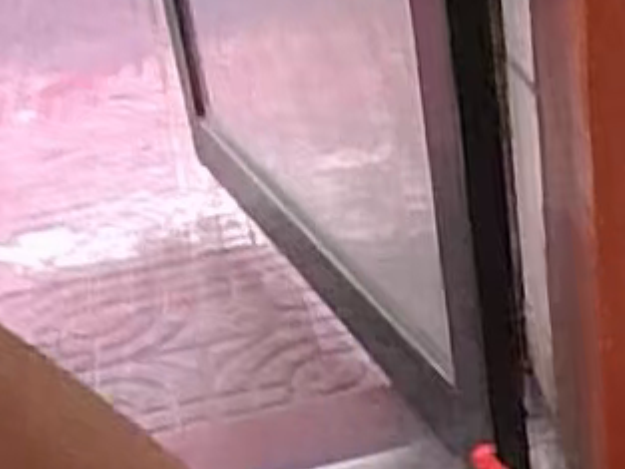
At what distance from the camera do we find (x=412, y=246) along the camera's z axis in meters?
1.491

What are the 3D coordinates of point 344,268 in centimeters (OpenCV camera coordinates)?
(3.2, 3.4, 133.1)

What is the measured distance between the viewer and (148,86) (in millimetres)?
1870

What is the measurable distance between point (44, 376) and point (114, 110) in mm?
1650

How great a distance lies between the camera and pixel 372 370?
130.8cm

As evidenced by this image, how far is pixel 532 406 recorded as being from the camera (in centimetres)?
110.8

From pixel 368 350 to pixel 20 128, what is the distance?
0.804 metres

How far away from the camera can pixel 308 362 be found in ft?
4.585

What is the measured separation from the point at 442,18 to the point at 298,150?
96.1 centimetres

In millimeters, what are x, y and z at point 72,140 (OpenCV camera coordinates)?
(-319, -125, 1837)

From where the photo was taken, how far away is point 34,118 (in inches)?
74.64

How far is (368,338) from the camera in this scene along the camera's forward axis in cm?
130.2

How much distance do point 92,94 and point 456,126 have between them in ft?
3.341

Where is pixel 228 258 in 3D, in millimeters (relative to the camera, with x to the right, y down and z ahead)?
(-94, 28, 1534)

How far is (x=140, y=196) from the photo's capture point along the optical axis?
1700 mm

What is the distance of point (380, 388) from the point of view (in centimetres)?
129.9

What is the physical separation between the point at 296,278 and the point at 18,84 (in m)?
0.695

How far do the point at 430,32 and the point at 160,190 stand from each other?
792 millimetres
